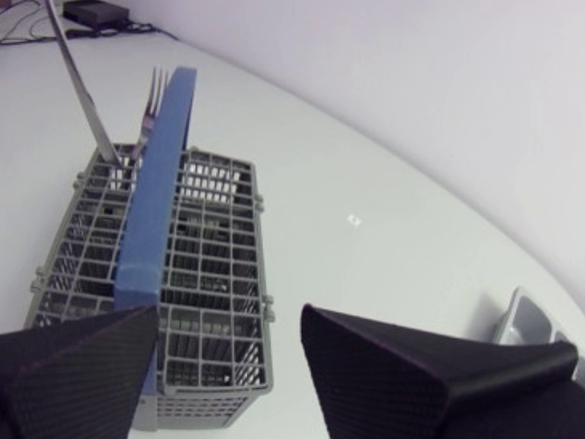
point (236, 402) camera depth: 8.4in.
point (101, 77) vs point (260, 409) nearer: Point (260, 409).
nearest to cam (point (218, 143)|point (4, 205)): Point (4, 205).
